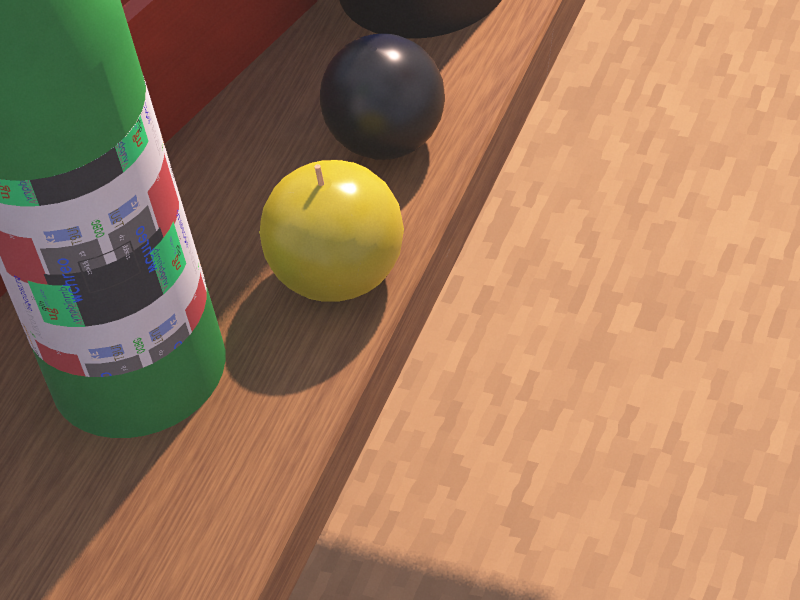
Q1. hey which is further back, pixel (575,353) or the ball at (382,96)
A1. Pixel (575,353)

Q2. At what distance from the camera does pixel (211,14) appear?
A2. 903 mm

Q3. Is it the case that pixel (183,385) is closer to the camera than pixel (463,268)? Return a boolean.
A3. True

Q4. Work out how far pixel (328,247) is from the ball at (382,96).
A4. 89 mm

